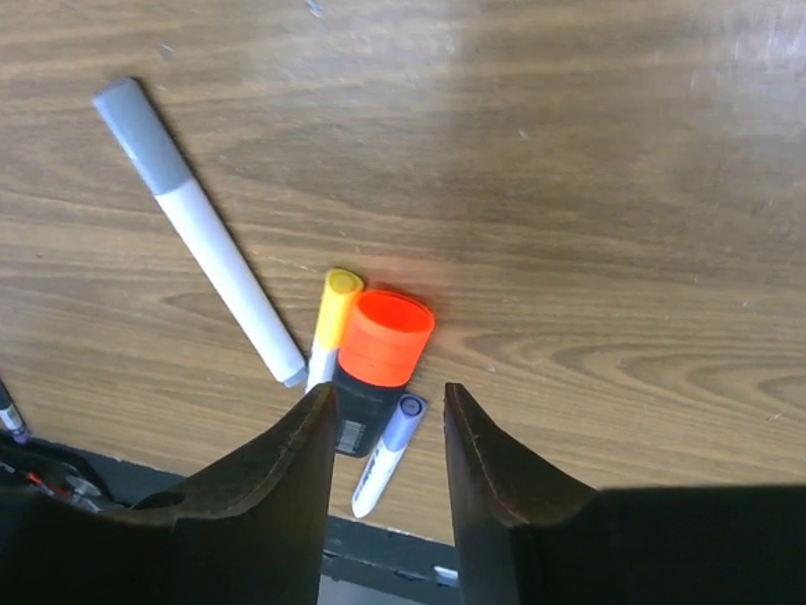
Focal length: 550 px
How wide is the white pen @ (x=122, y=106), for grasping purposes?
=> ~1.3 centimetres
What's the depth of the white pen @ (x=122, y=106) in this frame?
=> ~14.6 centimetres
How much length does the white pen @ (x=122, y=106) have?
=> ~12.2 centimetres
